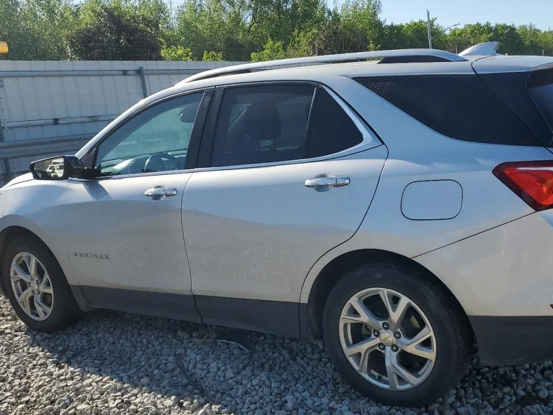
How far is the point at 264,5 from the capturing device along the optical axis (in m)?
80.6

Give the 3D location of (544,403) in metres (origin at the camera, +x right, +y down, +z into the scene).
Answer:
(1.44, 1.05, 3.26)

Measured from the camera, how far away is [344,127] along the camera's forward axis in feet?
11.0

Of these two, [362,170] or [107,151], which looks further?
[107,151]

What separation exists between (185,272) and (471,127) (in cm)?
193

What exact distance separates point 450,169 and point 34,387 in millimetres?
2916

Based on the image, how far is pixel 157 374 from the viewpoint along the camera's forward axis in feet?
13.1

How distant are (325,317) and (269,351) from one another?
93cm

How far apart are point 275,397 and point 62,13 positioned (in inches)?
3116

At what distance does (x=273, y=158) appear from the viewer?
3.58m

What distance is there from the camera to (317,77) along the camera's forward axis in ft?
11.7

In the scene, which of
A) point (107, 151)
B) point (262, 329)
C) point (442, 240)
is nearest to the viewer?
point (442, 240)

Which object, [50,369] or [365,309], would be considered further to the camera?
[50,369]

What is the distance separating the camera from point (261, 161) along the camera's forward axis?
3625 millimetres

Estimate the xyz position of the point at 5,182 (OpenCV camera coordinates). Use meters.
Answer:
(-5.70, -0.53, 13.45)

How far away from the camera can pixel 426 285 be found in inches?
118

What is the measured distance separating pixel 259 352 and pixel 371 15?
8073 cm

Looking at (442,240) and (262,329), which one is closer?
(442,240)

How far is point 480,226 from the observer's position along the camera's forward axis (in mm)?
2817

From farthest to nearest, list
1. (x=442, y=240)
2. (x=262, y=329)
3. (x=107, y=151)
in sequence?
(x=107, y=151)
(x=262, y=329)
(x=442, y=240)

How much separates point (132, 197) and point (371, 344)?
184 cm

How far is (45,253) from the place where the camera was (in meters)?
4.67

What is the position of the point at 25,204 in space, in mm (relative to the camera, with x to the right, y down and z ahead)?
(-1854, -18, 4703)
